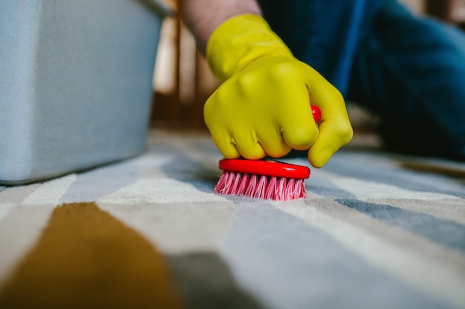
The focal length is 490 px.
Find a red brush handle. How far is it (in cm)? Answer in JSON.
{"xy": [265, 168], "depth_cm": 45.9}
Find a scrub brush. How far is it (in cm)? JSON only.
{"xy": [264, 177], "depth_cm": 46.3}
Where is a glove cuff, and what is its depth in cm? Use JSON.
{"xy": [241, 44], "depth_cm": 55.1}
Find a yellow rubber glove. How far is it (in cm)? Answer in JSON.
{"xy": [269, 97], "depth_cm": 46.1}
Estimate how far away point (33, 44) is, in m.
0.482
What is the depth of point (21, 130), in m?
0.490
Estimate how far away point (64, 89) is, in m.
0.534
